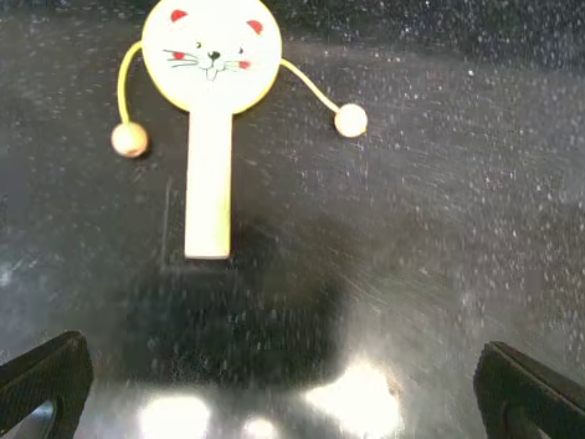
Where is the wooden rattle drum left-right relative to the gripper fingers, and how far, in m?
0.03 metres left.

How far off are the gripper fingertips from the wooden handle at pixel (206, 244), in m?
Roughly 0.05 metres.

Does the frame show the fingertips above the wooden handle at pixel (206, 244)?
No.

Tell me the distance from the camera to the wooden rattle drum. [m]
Roughly 0.14 metres.

